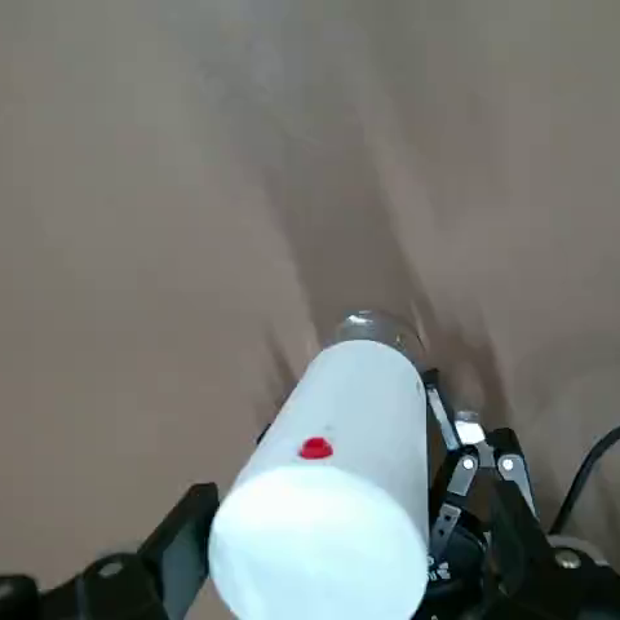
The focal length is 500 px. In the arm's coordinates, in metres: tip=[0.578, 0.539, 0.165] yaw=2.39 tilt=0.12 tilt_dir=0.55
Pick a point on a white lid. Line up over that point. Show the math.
White lid: pixel (346, 478)
Going straight down, the gripper lands at: (359, 487)
Error right in the image ≈ 0.000 m
Error up in the image ≈ 0.022 m
Image right, in the arm's axes = (cos(yaw), sin(yaw)) = (cos(2.39), sin(2.39)) = (-0.731, 0.683)
Image up, in the arm's axes = (-sin(yaw), cos(yaw)) = (-0.683, -0.731)
Move = error right × image right + error up × image up = 0.000 × (-0.731, 0.683) + 0.022 × (-0.683, -0.731) = (-0.015, -0.016) m
Target = tip + move = (0.578, 0.539) + (-0.015, -0.016) = (0.563, 0.523) m
Distance to move = √((-0.015)² + (-0.016)²) = 0.022 m
Lined up already (within 0.02 m)? 0.022 ≥ 0.02, so no
